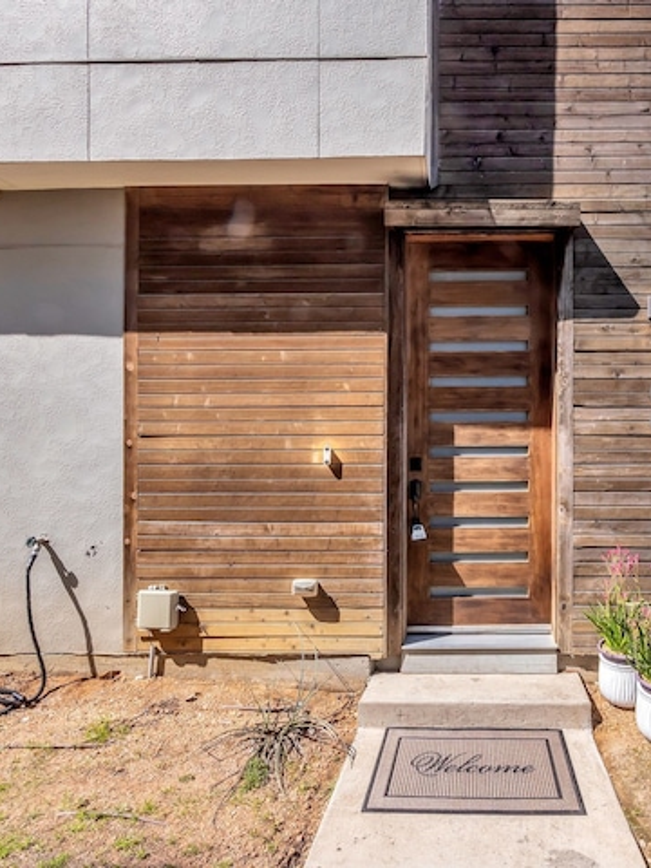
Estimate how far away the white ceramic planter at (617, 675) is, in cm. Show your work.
Opposite edges: (600, 642), (632, 709)
Physical size ≈ 39.4 cm
Size in the image = sqrt((632 - 600)^2 + (709 - 642)^2) = 74 px
Focal length ≈ 560 px
Depth = focal length * physical size / size in the image = 560 * 39.4 / 74 = 298.2 cm
